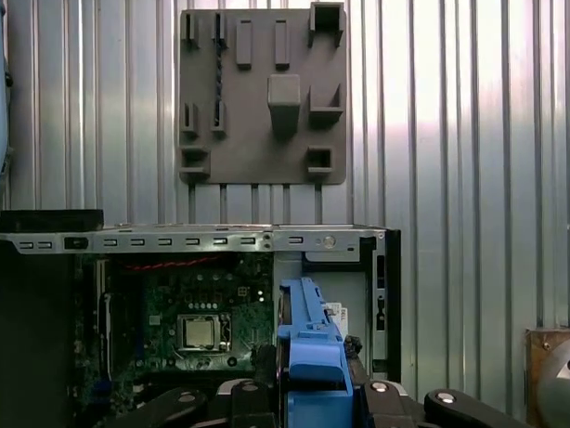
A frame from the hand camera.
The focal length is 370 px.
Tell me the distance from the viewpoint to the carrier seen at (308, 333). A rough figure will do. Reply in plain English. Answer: The image puts the carrier seen at (308, 333) at a depth of 14 cm.
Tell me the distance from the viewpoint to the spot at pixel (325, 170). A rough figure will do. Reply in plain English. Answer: The image puts the spot at pixel (325, 170) at a depth of 42 cm.
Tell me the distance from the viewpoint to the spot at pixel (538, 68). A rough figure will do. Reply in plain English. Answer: The image puts the spot at pixel (538, 68) at a depth of 46 cm.
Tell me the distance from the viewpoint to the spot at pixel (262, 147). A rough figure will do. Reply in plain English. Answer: The image puts the spot at pixel (262, 147) at a depth of 46 cm.
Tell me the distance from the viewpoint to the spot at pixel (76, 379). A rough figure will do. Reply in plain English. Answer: The image puts the spot at pixel (76, 379) at a depth of 44 cm.
